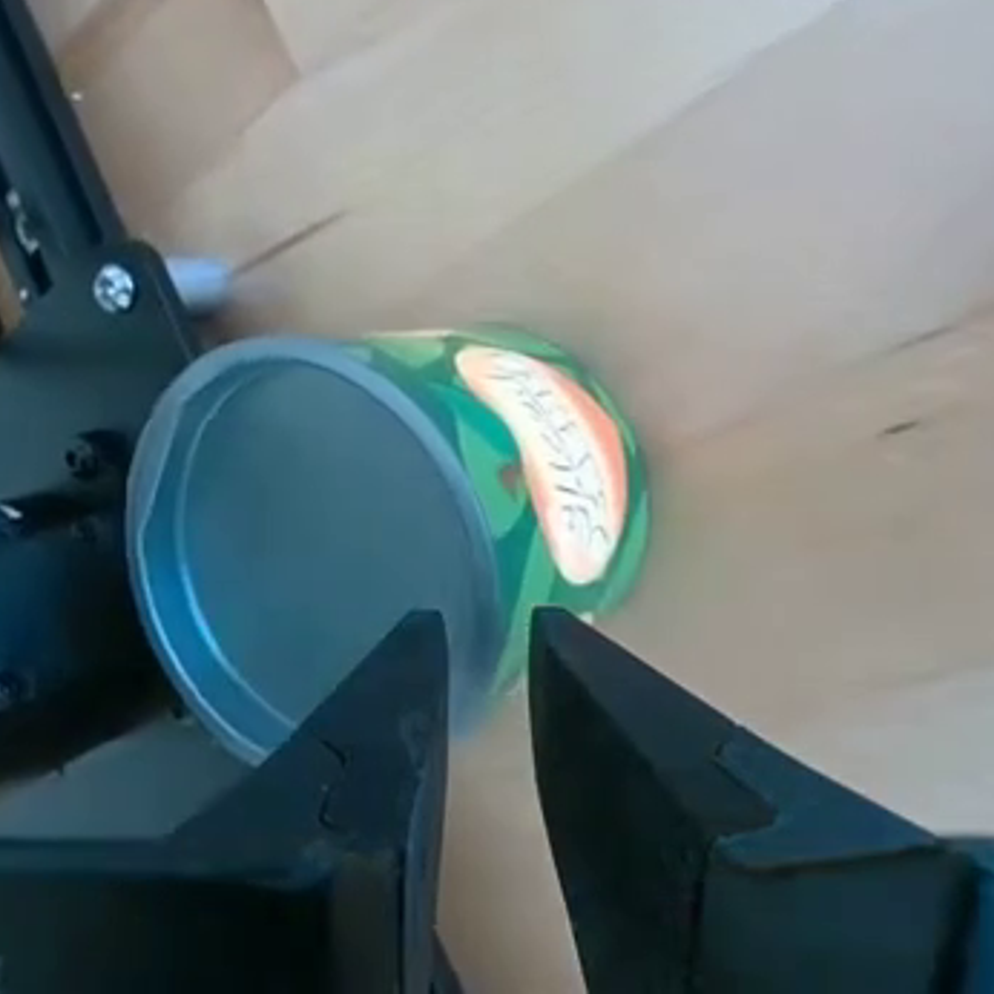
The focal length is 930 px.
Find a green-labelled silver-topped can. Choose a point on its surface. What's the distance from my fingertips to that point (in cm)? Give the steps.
Where the fingertips would meet: pixel (476, 649), depth ≈ 11.0 cm
Green-labelled silver-topped can: pixel (386, 475), depth ≈ 13.5 cm
Forward = object depth − fingertip depth = 13.5 − 11.0 = 2.5 cm
Right of the fingertips ≈ -1.1 cm
Down from the fingertips ≈ -2.1 cm
Straight-line distance = √(forward² + right² + down²) = √(2.5² + (-1.1)² + (-2.1)²) = 3.4 cm
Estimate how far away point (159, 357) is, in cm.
18.9
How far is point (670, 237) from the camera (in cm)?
15.3
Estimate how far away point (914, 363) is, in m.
0.136
